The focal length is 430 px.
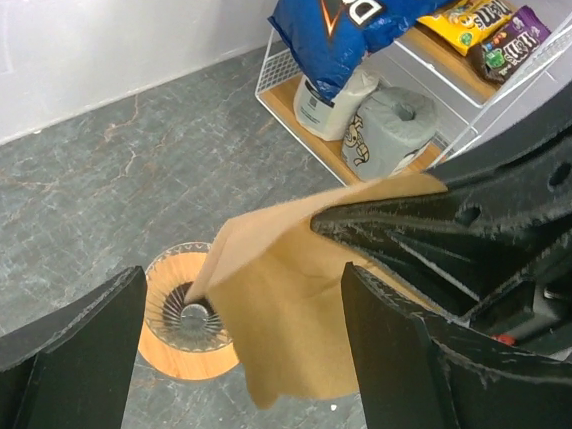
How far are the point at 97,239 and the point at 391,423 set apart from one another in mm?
531

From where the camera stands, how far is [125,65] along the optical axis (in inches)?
25.32

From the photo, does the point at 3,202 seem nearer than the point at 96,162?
Yes

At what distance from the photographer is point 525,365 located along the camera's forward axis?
2.75 inches

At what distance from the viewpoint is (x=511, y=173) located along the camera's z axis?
0.144m

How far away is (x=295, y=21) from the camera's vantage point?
54.2 centimetres

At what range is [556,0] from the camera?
0.552 metres

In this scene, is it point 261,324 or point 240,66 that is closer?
point 261,324

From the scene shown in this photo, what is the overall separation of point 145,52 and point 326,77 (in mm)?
308

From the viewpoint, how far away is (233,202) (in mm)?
632

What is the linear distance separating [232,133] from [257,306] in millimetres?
545

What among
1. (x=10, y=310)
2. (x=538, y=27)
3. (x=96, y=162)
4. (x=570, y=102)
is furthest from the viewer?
(x=96, y=162)

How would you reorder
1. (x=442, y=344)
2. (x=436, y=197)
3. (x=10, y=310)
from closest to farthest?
(x=442, y=344)
(x=436, y=197)
(x=10, y=310)

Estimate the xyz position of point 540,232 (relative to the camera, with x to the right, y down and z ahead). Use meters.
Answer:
(0.077, 0.006, 0.137)

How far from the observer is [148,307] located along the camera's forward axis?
15.01 inches

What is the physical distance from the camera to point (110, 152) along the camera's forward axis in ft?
2.047

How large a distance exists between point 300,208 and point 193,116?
546 mm

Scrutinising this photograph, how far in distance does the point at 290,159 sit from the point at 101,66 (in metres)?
0.316

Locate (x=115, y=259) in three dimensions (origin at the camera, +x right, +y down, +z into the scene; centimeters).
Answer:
(-22.4, 5.9, 54.7)

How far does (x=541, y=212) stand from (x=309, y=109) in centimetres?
58.1

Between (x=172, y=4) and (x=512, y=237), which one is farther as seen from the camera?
(x=172, y=4)

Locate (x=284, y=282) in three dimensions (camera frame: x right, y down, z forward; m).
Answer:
(-0.001, 0.030, 0.190)

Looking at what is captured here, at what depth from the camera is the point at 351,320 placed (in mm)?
136
